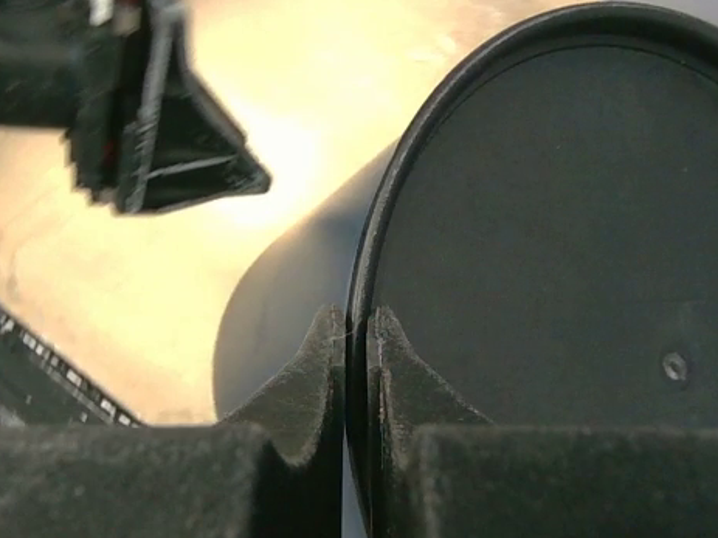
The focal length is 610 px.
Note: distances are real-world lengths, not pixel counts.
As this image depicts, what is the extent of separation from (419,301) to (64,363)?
0.437 m

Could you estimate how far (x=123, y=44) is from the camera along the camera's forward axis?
232 mm

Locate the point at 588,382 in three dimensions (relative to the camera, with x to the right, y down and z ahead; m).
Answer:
(0.065, 0.032, 0.171)

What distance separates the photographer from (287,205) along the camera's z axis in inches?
19.33

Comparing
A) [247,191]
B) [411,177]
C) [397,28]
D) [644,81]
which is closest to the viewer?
[411,177]

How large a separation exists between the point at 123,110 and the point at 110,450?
0.246m

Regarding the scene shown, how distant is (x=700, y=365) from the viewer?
0.183 meters

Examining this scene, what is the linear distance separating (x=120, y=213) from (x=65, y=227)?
27.5 centimetres

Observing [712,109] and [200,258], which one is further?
[200,258]

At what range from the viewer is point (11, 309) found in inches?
20.28

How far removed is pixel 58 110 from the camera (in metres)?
0.250

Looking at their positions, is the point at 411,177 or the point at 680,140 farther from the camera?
the point at 680,140

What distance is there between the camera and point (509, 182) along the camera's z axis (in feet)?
0.559

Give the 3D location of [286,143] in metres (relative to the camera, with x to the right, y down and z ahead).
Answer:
(-0.059, -0.103, 0.495)

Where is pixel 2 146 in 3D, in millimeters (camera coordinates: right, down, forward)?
(-313, -107, 527)

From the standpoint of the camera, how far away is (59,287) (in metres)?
0.511

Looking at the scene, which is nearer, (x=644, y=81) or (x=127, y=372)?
(x=644, y=81)

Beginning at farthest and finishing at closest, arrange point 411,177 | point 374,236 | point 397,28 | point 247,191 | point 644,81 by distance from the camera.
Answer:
point 397,28
point 247,191
point 644,81
point 411,177
point 374,236

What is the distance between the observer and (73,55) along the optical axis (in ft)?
0.786

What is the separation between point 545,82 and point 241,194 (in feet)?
0.622

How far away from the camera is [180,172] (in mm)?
291

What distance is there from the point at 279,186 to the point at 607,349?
1.173 ft

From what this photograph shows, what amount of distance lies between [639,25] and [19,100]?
0.756ft
